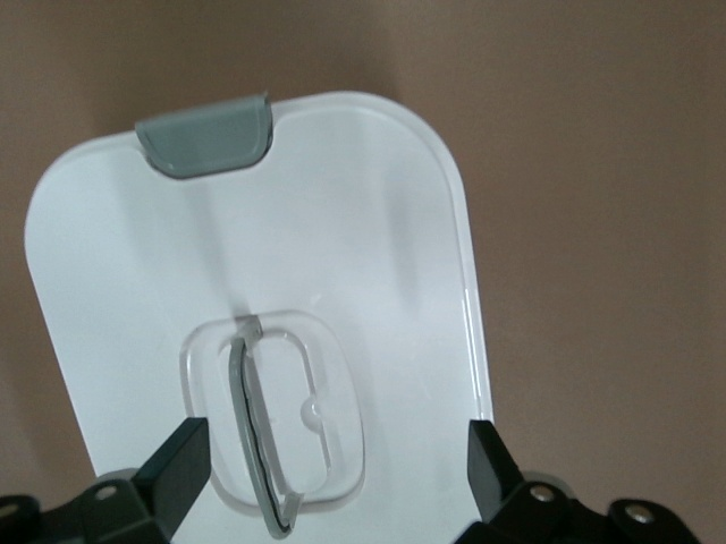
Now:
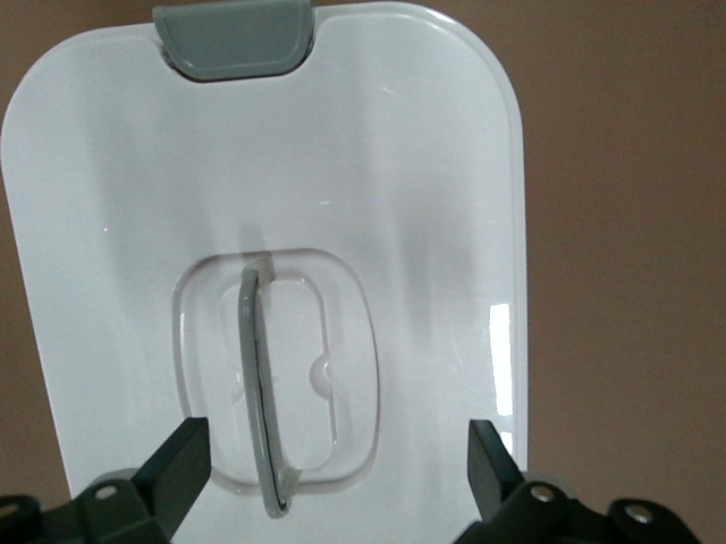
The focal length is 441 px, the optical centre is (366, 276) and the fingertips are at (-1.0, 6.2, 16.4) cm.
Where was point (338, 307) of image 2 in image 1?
[319, 356]
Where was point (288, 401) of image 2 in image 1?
[285, 437]
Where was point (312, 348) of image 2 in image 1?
[301, 391]
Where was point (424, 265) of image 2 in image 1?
[387, 317]
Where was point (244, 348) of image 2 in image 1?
[234, 393]
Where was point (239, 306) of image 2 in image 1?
[230, 360]
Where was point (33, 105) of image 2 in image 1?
[46, 210]
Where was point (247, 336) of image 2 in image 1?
[236, 383]
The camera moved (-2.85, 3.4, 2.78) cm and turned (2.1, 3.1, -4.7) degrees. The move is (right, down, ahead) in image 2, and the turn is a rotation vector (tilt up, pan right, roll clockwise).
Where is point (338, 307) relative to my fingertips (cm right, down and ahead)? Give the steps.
In image 1: (319, 356)
Lens distortion: small
Corrected for the turn = (319, 356) rotated by (-2.1, -3.1, 4.7) degrees = (287, 368)
Parallax in y = 368 - 307 = 61 px
Pixels from centre = 368 - 276 = 92 px
Depth = (focal length · move down - pixels from centre · move ahead) / parallax = (441 · 3.4 - 92 · 2.78) / 61 = (1499.4 - 255.76) / 61 = 1243.64 / 61 = 20.4 cm
Right of the camera = (x - centre x) · depth / focal length = (338 - 366) · 20.4 / 441 = -1.3 cm
Down from the camera = (y - centre y) · depth / focal length = (307 - 276) · 20.4 / 441 = 1.4 cm
From the fingertips = (right, down, depth) - fingertips = (-1.3, 1.4, 20.4) - (-1.0, 6.2, 16.4) = (-0.3, -4.8, 4.0) cm
Between the fingers? no
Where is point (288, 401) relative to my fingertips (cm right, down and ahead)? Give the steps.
In image 1: (285, 437)
Lens distortion: small
Corrected for the turn = (285, 437) rotated by (-2.1, -3.1, 4.7) degrees = (245, 449)
Parallax in y = 449 - 401 = 48 px
Pixels from centre = 449 - 276 = 173 px
Depth = (focal length · move down - pixels from centre · move ahead) / parallax = (441 · 3.4 - 173 · 2.78) / 48 = (1499.4 - 480.94) / 48 = 1018.46 / 48 = 21.2 cm
Right of the camera = (x - centre x) · depth / focal length = (288 - 366) · 21.2 / 441 = -3.7 cm
Down from the camera = (y - centre y) · depth / focal length = (401 - 276) · 21.2 / 441 = 6.0 cm
From the fingertips = (right, down, depth) - fingertips = (-3.7, 6.0, 21.2) - (-1.0, 6.2, 16.4) = (-2.7, -0.2, 4.8) cm
Between the fingers? no
